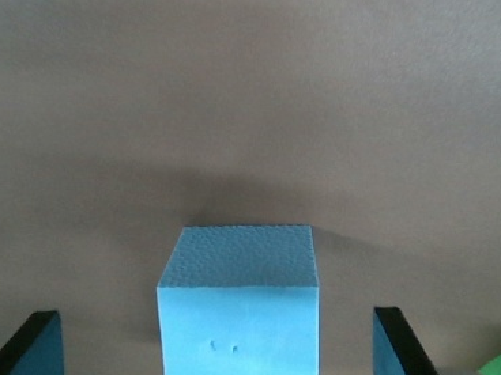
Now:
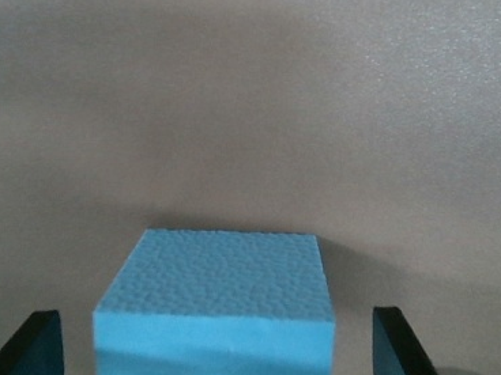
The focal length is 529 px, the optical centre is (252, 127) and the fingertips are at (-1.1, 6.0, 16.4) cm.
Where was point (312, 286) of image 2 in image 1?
[305, 263]
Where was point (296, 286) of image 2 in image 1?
[293, 263]
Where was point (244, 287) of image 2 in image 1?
[257, 266]
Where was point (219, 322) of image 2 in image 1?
[241, 290]
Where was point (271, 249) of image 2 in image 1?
[277, 237]
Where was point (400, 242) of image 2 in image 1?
[376, 225]
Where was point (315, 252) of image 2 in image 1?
[309, 238]
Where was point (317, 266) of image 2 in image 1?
[310, 249]
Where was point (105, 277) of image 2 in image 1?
[158, 264]
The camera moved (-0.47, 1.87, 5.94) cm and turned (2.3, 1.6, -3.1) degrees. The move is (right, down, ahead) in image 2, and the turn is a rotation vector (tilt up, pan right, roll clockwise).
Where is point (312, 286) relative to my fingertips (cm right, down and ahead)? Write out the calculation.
Match in image 1: (305, 263)
Lens distortion: small
With the camera's turn undone = (305, 263) rotated by (-2.3, -1.6, 3.1) degrees = (283, 288)
Shift in x = 283 − 312 = -29 px
Pixels from centre = 283 − 252 = 31 px
Depth = (focal length × move right − pixels from centre × move ahead) / shift = (529 × (-0.47) − 31 × 5.94) / (-29) = (-248.63 − 184.14) / (-29) = -432.77 / (-29) = 14.9 cm
Right of the camera = (x − centre x) × depth / focal length = (312 − 252) × 14.9 / 529 = 1.7 cm
Down from the camera = (y − centre y) × depth / focal length = (286 − 127) × 14.9 / 529 = 4.5 cm
Offset = (right, down, depth) − fingertips = (1.7, 4.5, 14.9) − (-1.1, 6.0, 16.4) = (2.8, -1.5, -1.5) cm
Between the fingers? maybe
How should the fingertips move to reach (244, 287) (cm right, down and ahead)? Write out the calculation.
Match in image 1: (257, 266)
Lens distortion: small
With the camera's turn undone = (257, 266) rotated by (-2.3, -1.6, 3.1) degrees = (234, 289)
Shift in x = 234 − 244 = -10 px
Pixels from centre = 234 − 252 = -18 px
Depth = (focal length × move right − pixels from centre × move ahead) / shift = (529 × (-0.47) − (-18) × 5.94) / (-10) = (-248.63 − (-106.92)) / (-10) = -141.71 / (-10) = 14.2 cm
Right of the camera = (x − centre x) × depth / focal length = (244 − 252) × 14.2 / 529 = -0.2 cm
Down from the camera = (y − centre y) × depth / focal length = (287 − 127) × 14.2 / 529 = 4.3 cm
Offset = (right, down, depth) − fingertips = (-0.2, 4.3, 14.2) − (-1.1, 6.0, 16.4) = (0.9, -1.7, -2.2) cm
Between the fingers? no
